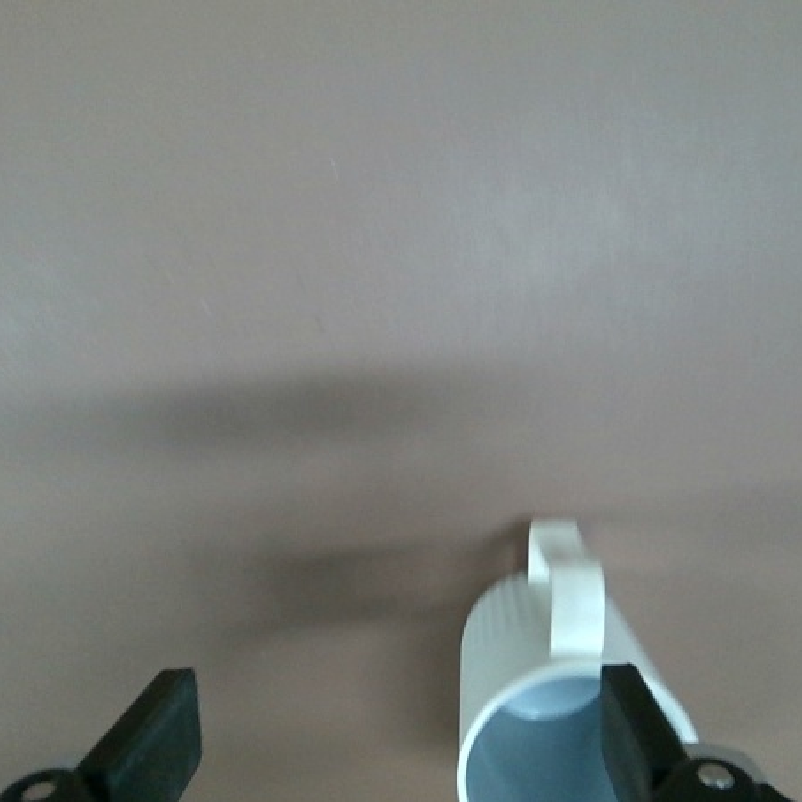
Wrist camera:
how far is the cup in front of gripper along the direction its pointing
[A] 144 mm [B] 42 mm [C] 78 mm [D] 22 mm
[C] 78 mm
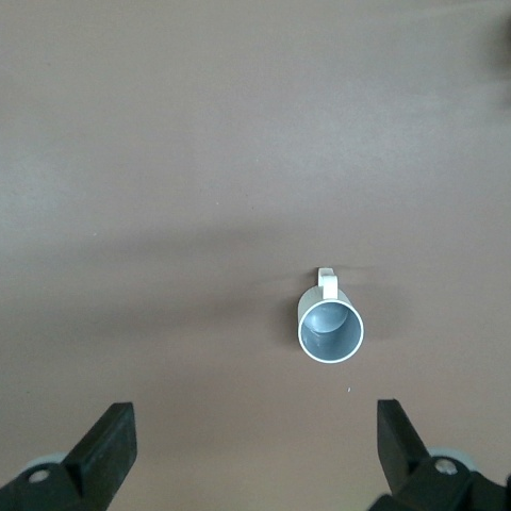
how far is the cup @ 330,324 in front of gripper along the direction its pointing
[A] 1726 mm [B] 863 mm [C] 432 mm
[C] 432 mm
